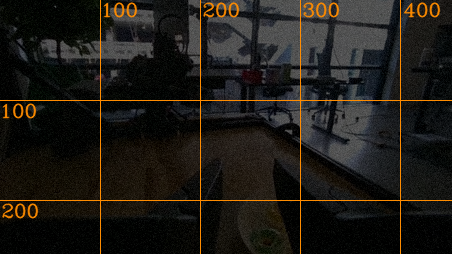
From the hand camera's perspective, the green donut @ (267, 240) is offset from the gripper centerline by 7.5 inches down.
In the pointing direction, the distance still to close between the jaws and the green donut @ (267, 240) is 5.3 inches.
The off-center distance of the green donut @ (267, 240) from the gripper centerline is 1.5 inches to the right.
